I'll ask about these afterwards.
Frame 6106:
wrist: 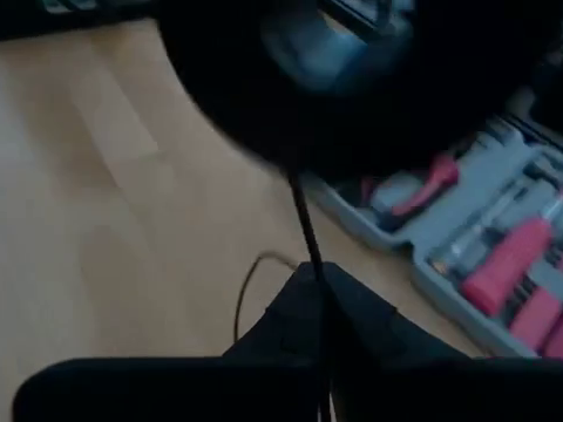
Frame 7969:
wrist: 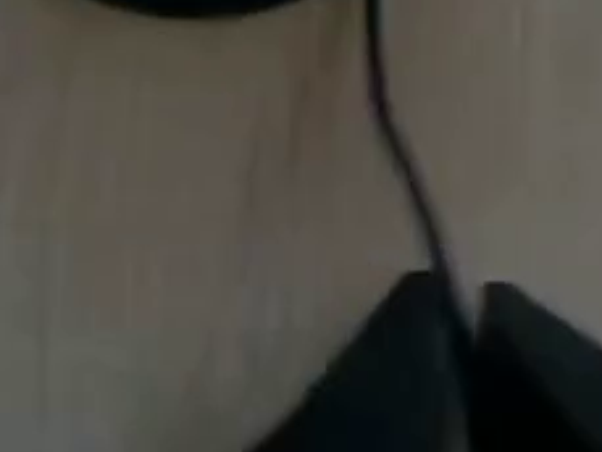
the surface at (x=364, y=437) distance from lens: 0.067 metres
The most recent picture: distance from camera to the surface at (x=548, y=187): 0.111 metres
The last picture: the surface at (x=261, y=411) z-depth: 0.098 metres
